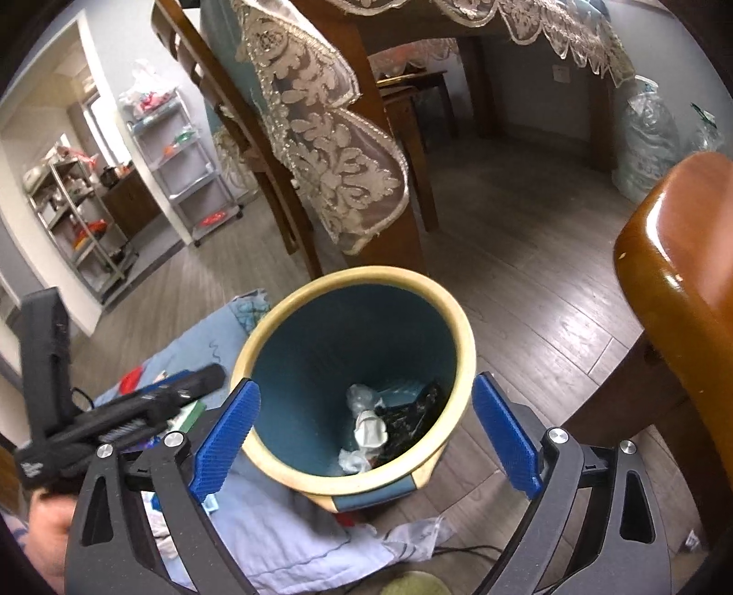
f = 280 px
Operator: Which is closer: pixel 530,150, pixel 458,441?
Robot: Pixel 458,441 is in front.
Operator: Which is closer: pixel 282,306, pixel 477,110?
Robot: Pixel 282,306 is in front.
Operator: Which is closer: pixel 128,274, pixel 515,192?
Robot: Pixel 515,192 is in front.
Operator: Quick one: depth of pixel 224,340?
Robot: The camera is 0.378 m from pixel 224,340.
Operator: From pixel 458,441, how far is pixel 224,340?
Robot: Around 0.401 m, point to point.
